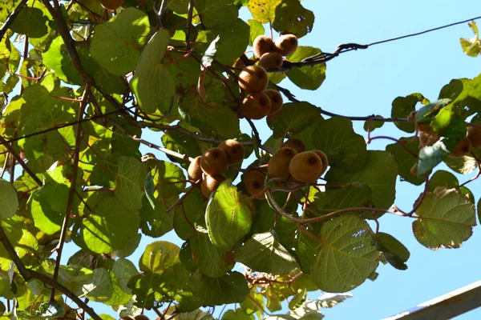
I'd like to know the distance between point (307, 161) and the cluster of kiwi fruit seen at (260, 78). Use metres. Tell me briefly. Roughly 0.27 metres.
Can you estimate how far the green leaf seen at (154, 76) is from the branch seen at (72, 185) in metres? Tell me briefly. Best guess: 0.30 metres.
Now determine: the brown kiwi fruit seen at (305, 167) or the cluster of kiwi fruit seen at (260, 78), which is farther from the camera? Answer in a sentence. The farther one is the cluster of kiwi fruit.
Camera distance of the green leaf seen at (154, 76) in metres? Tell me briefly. Estimated at 1.42 metres.
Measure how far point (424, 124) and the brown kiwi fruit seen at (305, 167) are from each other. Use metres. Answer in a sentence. My estimate is 0.18 metres.
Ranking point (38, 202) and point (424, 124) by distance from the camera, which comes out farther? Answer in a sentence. That's point (38, 202).
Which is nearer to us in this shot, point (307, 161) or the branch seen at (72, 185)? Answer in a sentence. Point (307, 161) is closer to the camera.
